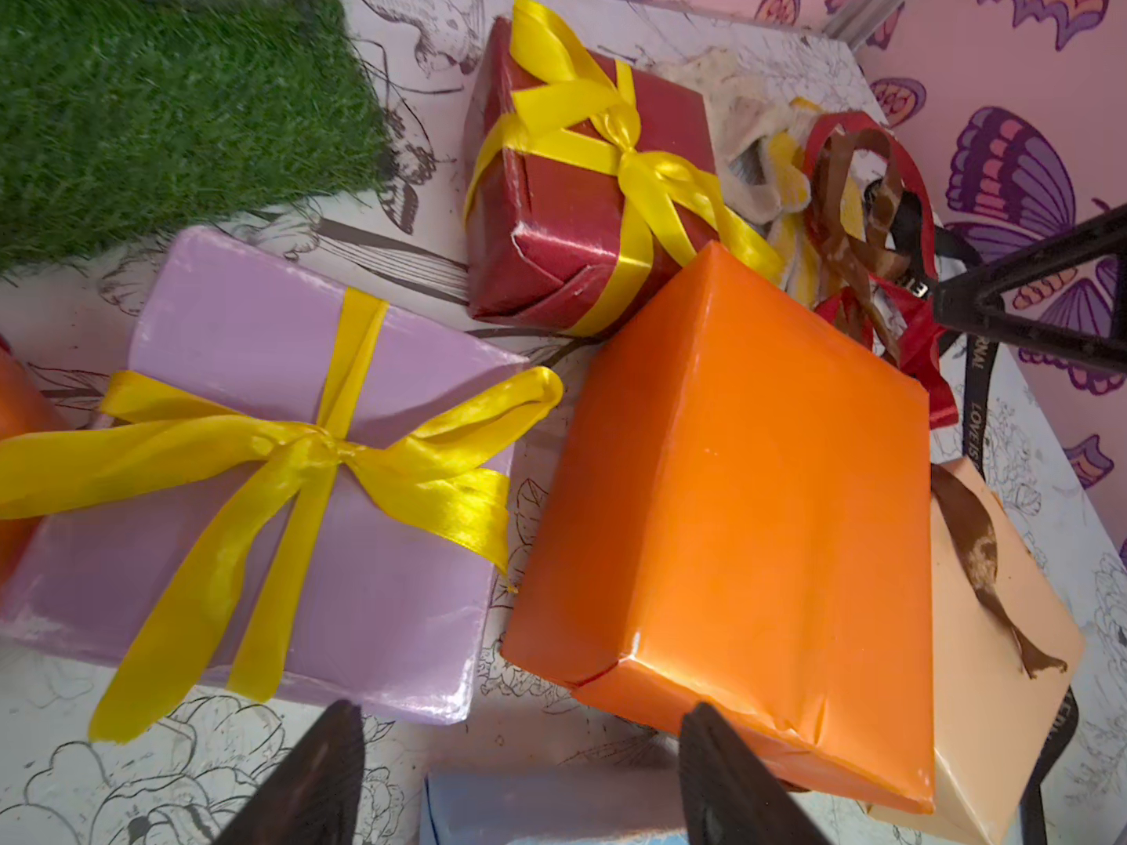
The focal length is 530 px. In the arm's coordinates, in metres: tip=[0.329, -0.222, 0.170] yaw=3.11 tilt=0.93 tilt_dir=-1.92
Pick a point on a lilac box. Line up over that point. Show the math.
Lilac box: at (385, 607)
Going straight down, the gripper lands at: (427, 705)
Gap right in the picture ≈ -0.016 m
Gap up in the picture ≈ 0.027 m
Picture right, in the arm's axes = (cos(yaw), sin(yaw)) = (cos(3.11), sin(3.11)) = (-1.000, 0.032)
Picture up, in the arm's axes = (-sin(yaw), cos(yaw)) = (-0.032, -1.000)
Move = gap right · picture right + gap up · picture up = -0.016 · (-1.000, 0.032) + 0.027 · (-0.032, -1.000) = (0.015, -0.028) m
Goal = tip + move = (0.329, -0.222) + (0.015, -0.028) = (0.344, -0.250) m
Length of the move = √(0.015² + (-0.028)²) = 0.032 m
Lined up already (within 0.02 m)? 0.032 ≥ 0.02, so no
